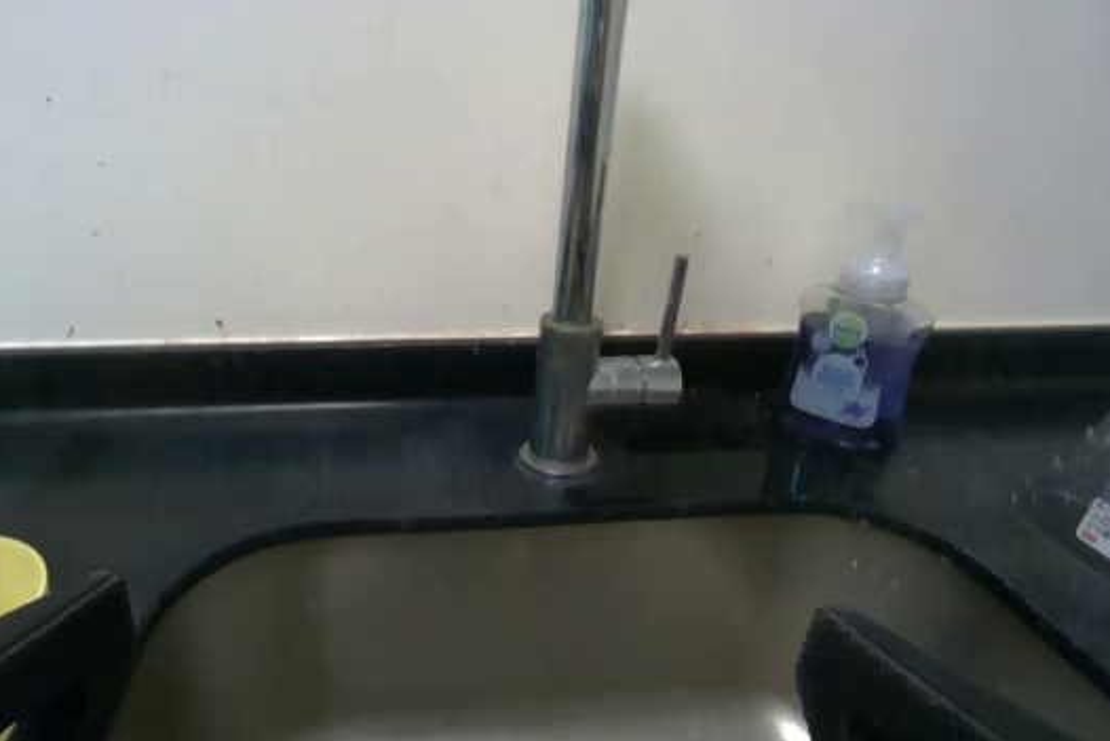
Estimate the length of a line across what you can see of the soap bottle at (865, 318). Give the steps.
Physical size: about 15.9 cm
Edges: (843, 443), (885, 209)
Size in pixels = sqrt((885 - 843)^2 + (443 - 209)^2) = 238 px
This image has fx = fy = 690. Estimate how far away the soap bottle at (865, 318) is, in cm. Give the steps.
Depth = focal length * physical size / size in pixels = 690 * 15.9 / 238 = 46.1 cm
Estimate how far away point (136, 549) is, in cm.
35.4
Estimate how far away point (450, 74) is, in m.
0.425
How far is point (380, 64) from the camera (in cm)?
41.8
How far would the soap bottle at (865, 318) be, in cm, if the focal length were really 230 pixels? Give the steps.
Depth = focal length * physical size / size in pixels = 230 * 15.9 / 238 = 15.4 cm
